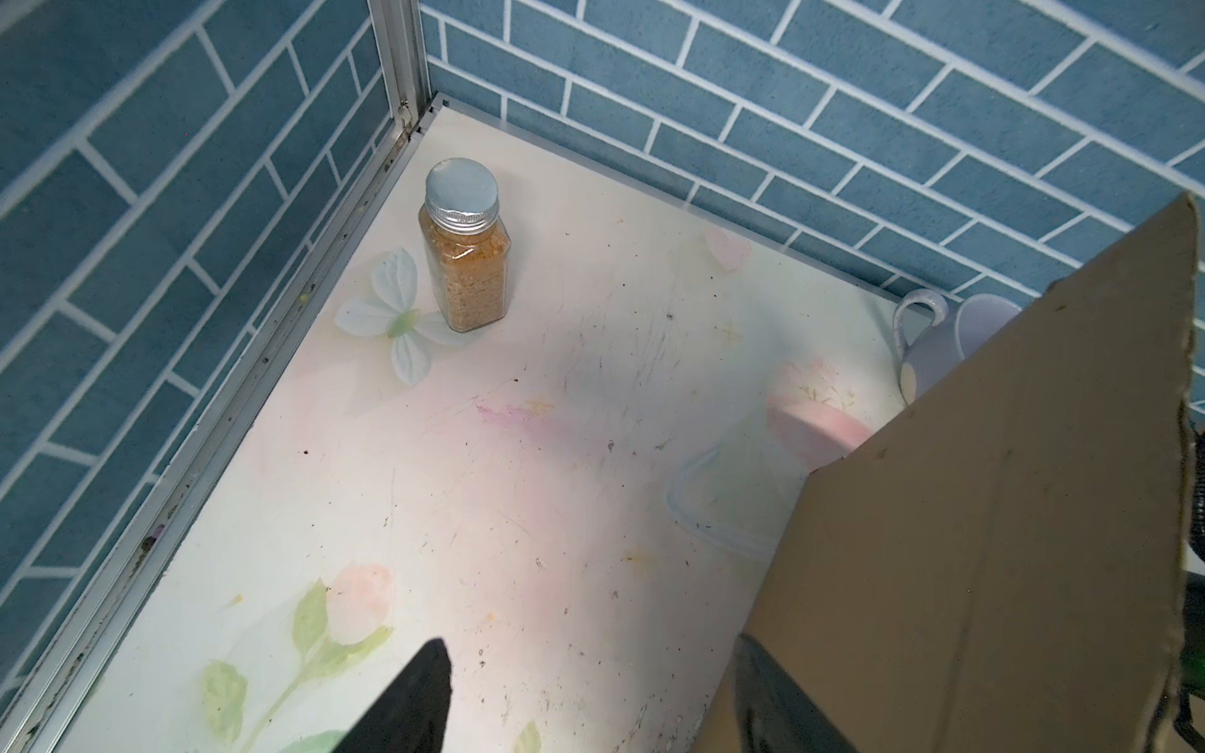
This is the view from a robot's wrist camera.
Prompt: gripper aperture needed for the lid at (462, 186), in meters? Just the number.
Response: 0.04

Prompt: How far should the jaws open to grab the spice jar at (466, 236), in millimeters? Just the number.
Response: 52

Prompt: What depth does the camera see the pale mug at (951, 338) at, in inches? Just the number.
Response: 14

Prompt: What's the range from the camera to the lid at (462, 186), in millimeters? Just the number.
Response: 254

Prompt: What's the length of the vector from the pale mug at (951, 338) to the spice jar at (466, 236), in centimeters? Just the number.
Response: 40

